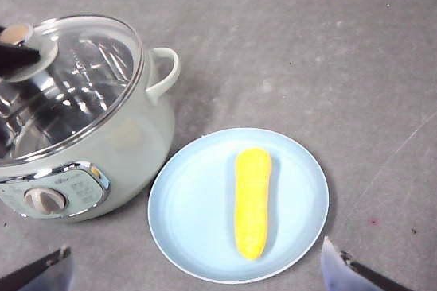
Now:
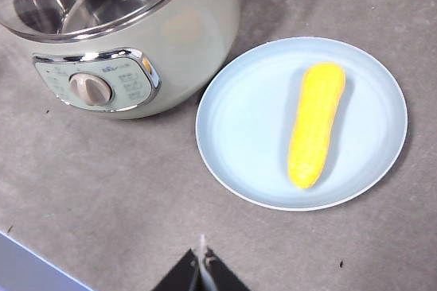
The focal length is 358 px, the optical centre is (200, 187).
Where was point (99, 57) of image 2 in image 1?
[52, 172]
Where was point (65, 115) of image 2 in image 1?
[23, 225]
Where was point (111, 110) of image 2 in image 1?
[67, 215]
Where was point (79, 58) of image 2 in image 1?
[32, 176]
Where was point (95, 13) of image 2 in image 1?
[44, 130]
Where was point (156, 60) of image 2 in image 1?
[104, 166]
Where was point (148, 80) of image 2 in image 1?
[98, 184]
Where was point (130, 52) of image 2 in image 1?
[79, 164]
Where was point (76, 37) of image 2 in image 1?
[29, 159]
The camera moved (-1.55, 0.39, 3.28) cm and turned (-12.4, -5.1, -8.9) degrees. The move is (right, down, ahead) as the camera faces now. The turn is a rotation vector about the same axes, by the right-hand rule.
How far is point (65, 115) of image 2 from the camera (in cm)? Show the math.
Same point in image 1: (23, 225)
Lens distortion: small
Without the rotation = (23, 225) rotated by (12.4, 5.1, 8.9) degrees = (62, 123)
Parallax in y = 123 - 115 = 8 px, too small to triangulate
Depth by eye ≈ 45.4 cm
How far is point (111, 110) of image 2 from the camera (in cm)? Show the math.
Same point in image 1: (67, 215)
Lens distortion: small
Without the rotation = (67, 215) rotated by (12.4, 5.1, 8.9) degrees = (104, 119)
Parallax in y = 119 - 110 = 9 px, too small to triangulate
Depth by eye ≈ 37.4 cm
